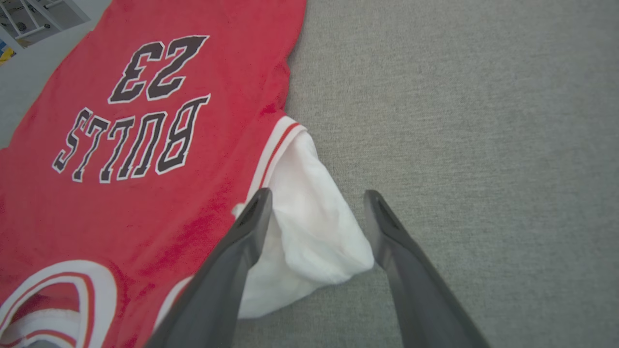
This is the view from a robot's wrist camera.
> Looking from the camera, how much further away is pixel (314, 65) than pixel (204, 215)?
39 millimetres
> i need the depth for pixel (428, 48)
177 millimetres
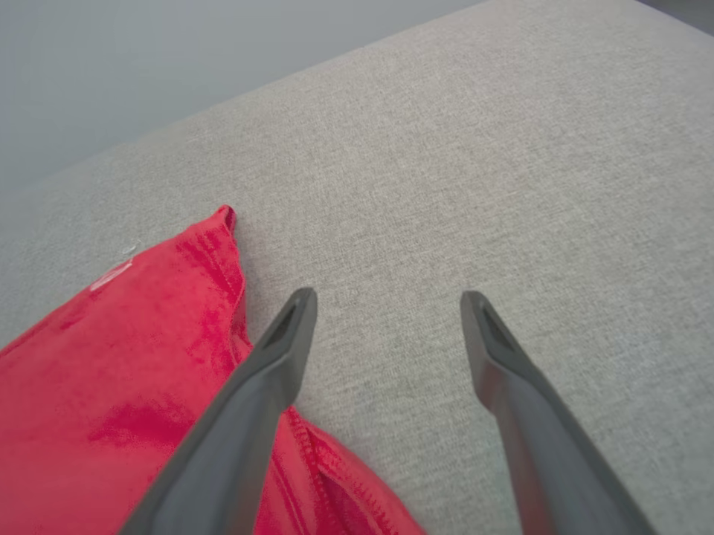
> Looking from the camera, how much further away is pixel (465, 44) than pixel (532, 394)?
214 millimetres
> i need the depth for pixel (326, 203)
214 millimetres
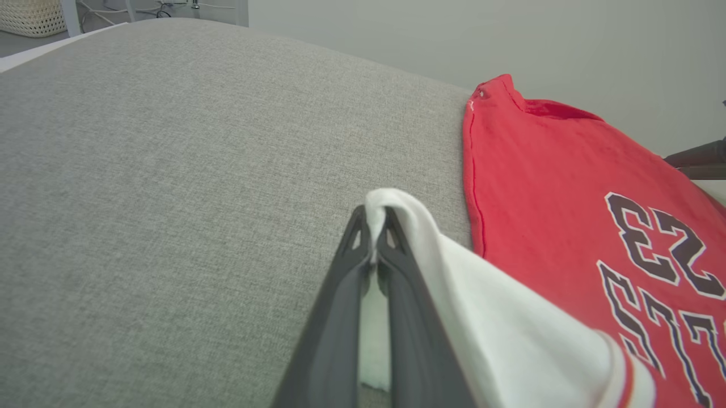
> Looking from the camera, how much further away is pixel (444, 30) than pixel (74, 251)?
397 millimetres
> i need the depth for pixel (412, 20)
517 millimetres
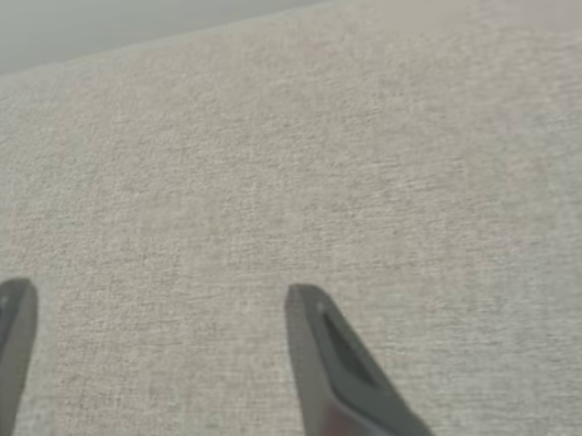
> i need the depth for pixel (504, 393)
206 millimetres
